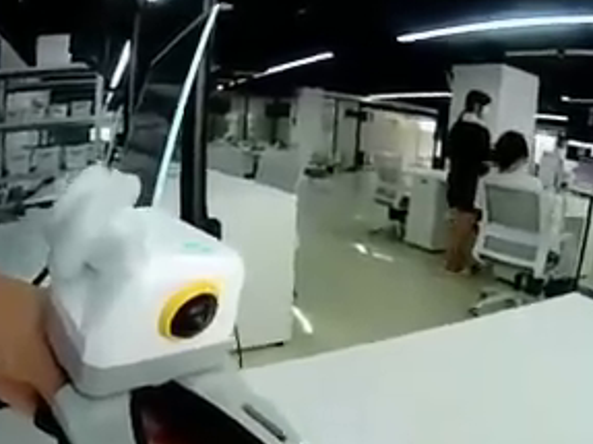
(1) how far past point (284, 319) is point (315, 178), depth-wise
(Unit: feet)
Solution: 11 ft
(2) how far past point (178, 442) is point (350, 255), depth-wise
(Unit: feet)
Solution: 12 ft
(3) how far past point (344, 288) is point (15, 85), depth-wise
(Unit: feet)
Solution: 3 ft
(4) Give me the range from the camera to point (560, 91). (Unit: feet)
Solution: 16 ft
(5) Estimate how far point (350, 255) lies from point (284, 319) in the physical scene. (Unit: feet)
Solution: 6 ft
